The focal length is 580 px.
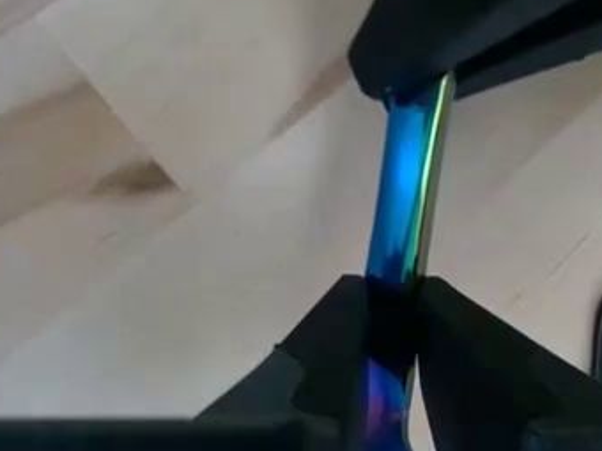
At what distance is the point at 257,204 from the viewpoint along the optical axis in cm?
11.5

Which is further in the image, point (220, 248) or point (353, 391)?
point (220, 248)

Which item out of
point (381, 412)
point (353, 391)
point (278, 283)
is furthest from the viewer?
point (278, 283)

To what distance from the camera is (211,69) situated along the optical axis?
108 millimetres

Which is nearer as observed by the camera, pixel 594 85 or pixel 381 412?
pixel 381 412

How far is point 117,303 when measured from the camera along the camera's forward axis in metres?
0.11

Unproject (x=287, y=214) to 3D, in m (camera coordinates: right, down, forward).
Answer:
(-0.003, -0.002, 0.118)

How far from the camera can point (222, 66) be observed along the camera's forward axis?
0.355ft

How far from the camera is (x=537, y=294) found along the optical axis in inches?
5.72

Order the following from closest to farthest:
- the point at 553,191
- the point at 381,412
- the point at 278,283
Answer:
1. the point at 381,412
2. the point at 278,283
3. the point at 553,191

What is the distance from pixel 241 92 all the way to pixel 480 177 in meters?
0.06

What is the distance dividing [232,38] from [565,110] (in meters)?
0.09

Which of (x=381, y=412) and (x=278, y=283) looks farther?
(x=278, y=283)

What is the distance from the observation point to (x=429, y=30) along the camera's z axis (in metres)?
0.09

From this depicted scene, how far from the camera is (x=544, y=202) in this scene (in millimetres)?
141

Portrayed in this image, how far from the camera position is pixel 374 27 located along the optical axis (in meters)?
0.10

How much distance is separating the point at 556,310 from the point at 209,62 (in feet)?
0.35

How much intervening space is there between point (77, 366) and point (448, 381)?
0.07 m

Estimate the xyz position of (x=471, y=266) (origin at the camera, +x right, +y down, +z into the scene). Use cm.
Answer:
(4.1, 1.0, 13.7)

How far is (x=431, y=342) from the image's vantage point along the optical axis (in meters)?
0.09

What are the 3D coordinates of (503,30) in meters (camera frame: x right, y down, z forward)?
(0.033, -0.032, 0.090)

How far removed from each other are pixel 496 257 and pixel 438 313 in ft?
0.19

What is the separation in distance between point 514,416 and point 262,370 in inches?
1.14
